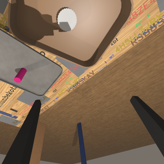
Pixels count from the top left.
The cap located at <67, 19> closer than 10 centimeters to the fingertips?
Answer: No.
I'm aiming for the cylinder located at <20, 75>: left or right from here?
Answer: left
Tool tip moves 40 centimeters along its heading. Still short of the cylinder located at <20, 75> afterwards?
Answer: No.
